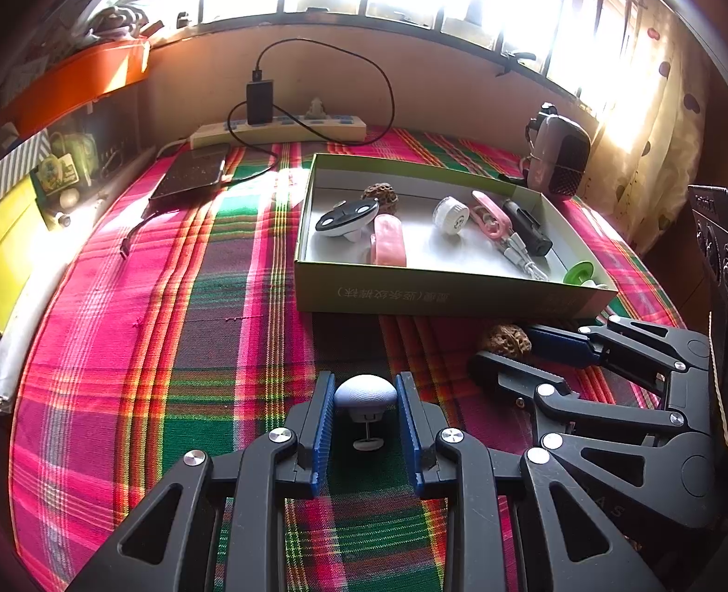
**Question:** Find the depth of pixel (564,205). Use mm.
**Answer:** Approximately 364 mm.

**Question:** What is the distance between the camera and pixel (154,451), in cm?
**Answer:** Approximately 9.0 cm.

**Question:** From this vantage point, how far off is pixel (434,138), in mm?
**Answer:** Approximately 465 mm.

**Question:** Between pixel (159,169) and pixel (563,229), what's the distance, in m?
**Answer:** Approximately 0.482 m.

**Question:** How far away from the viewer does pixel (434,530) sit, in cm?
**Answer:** Approximately 8.6 cm.

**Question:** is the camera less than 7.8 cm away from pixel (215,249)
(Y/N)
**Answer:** N.

